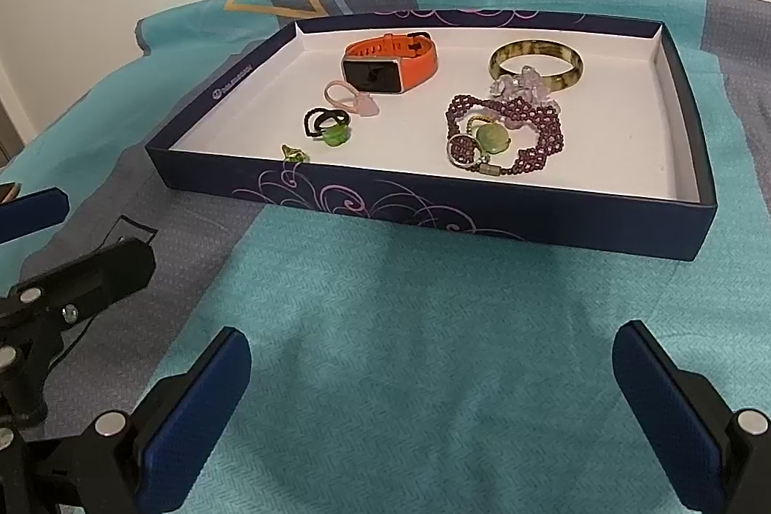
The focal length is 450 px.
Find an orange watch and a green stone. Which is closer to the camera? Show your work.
Orange watch: pixel (391, 61), depth ≈ 26.7 cm
Green stone: pixel (493, 137), depth ≈ 22.1 cm
Compare the depths: 22.1 < 26.7
Closer: green stone
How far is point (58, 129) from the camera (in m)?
0.370
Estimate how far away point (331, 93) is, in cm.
29.6
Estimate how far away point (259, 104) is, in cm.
30.2
